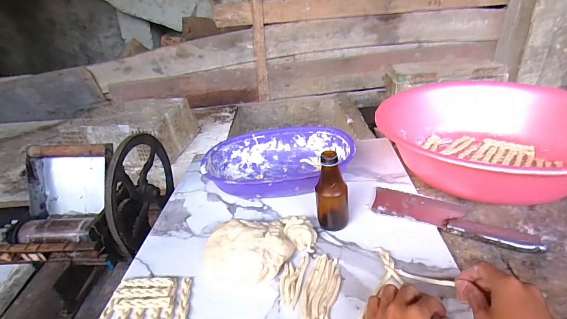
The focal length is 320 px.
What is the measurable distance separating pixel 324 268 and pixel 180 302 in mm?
204

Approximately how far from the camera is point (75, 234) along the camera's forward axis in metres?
0.598

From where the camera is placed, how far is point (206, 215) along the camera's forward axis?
606 millimetres

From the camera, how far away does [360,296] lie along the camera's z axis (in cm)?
41.9

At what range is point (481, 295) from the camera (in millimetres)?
353

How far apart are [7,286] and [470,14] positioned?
2.256 meters

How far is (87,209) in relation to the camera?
68.4cm

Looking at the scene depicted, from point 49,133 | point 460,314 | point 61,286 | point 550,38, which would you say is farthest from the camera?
point 49,133

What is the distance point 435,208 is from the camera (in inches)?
21.49

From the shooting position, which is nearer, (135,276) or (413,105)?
(135,276)

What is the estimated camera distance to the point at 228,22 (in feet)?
5.496

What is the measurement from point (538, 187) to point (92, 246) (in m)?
0.768

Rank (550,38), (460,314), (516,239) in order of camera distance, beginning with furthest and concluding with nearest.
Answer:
(550,38) → (516,239) → (460,314)

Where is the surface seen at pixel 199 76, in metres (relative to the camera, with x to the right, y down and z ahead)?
(-0.460, -0.457, 1.759)

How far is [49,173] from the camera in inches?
27.15

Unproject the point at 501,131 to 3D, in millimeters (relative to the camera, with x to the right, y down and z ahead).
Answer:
(509, -65, 747)

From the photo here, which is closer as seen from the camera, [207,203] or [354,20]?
[207,203]

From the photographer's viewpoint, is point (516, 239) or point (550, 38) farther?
point (550, 38)

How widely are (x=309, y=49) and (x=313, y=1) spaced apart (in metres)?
0.235

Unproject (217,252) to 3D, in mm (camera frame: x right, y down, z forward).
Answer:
(-99, 140, 480)

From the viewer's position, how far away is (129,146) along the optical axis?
25.71 inches

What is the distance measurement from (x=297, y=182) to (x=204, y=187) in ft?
0.760

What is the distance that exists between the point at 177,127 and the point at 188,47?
1.935 feet
